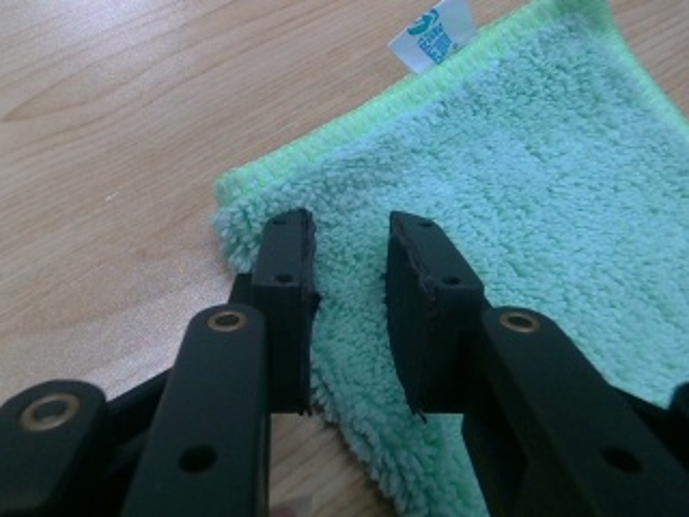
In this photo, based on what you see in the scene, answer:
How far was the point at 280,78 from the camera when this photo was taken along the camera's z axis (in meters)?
0.136

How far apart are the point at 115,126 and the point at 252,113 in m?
0.037

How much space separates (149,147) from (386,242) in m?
0.069

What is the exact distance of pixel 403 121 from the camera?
0.378 feet

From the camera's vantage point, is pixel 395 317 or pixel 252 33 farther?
pixel 252 33

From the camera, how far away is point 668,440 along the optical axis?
0.063 metres

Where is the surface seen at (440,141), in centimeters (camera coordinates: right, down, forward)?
(2.3, -2.9, 11.7)

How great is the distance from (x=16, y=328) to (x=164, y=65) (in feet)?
0.268

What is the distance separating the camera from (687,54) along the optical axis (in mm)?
161

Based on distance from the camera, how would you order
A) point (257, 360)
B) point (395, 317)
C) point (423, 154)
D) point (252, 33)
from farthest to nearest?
point (252, 33) → point (423, 154) → point (395, 317) → point (257, 360)

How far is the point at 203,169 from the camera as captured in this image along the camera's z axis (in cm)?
12.2

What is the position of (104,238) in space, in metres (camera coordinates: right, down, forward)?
(-0.059, -0.005, 0.111)

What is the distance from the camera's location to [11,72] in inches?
4.93

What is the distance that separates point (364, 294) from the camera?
0.100m

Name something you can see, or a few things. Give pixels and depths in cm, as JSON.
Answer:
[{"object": "white label", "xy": [433, 35], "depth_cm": 13.2}]

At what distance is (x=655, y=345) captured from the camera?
0.102 m

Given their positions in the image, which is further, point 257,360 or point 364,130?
point 364,130

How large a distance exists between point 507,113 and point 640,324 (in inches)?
2.34
